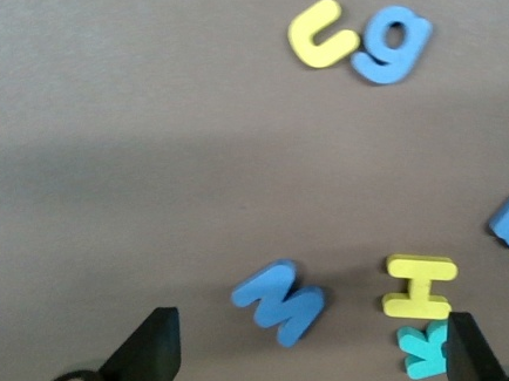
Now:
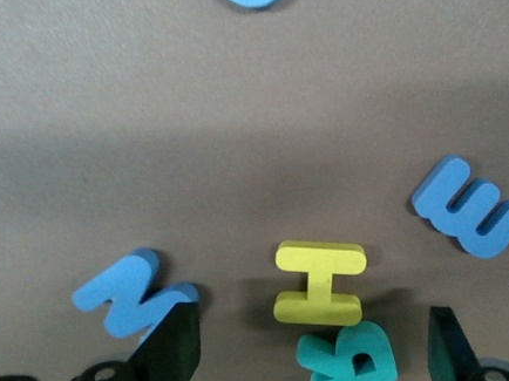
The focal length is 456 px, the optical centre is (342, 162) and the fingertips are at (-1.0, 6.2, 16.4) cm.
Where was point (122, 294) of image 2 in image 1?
[270, 294]
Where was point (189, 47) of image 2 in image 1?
[332, 109]
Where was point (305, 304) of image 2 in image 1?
[408, 302]
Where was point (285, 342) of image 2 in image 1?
[389, 332]
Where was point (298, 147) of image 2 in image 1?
[408, 183]
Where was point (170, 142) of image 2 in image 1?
[312, 178]
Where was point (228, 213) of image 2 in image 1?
[353, 233]
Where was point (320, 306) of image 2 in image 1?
[419, 304]
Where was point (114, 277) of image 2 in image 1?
[264, 281]
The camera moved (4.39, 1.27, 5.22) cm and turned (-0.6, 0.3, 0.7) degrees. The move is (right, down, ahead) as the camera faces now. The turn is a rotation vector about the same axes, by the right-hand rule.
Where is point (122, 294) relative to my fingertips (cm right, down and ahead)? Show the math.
Match in image 1: (270, 294)
Lens distortion: small
With the camera's turn undone = (270, 294) rotated by (0.6, -0.3, -0.7) degrees = (269, 290)
Shift in x = 269 - 122 = 147 px
Pixels from centre = 269 - 342 = -73 px
Depth = (focal length * move right - pixels from centre * move ahead) / shift = (456 * 4.39 - (-73) * 5.22) / 147 = (2001.84 - (-381.06)) / 147 = 2382.9 / 147 = 16.2 cm
Right of the camera = (x - centre x) * depth / focal length = (122 - 342) * 16.2 / 456 = -7.8 cm
Down from the camera = (y - centre y) * depth / focal length = (294 - 162) * 16.2 / 456 = 4.7 cm
From the fingertips = (right, down, depth) - fingertips = (-7.8, 4.7, 16.2) - (-1.0, 6.2, 16.4) = (-6.8, -1.5, -0.2) cm
If I closed now, would that point be between the fingertips? no
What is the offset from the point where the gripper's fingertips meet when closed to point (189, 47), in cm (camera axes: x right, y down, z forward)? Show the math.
Match in image 1: (332, 109)
Lens distortion: small
With the camera's turn undone = (332, 109) rotated by (0.6, -0.3, -0.7) degrees = (329, 104)
Shift in x = 329 - 189 = 140 px
Pixels from centre = 329 - 342 = -13 px
Depth = (focal length * move right - pixels from centre * move ahead) / shift = (456 * 4.39 - (-13) * 5.22) / 140 = (2001.84 - (-67.86)) / 140 = 2069.7 / 140 = 14.8 cm
Right of the camera = (x - centre x) * depth / focal length = (189 - 342) * 14.8 / 456 = -5.0 cm
Down from the camera = (y - centre y) * depth / focal length = (47 - 162) * 14.8 / 456 = -3.7 cm
From the fingertips = (right, down, depth) - fingertips = (-5.0, -3.7, 14.8) - (-1.0, 6.2, 16.4) = (-4.0, -9.9, -1.6) cm
If I closed now, would that point be between the fingertips? no
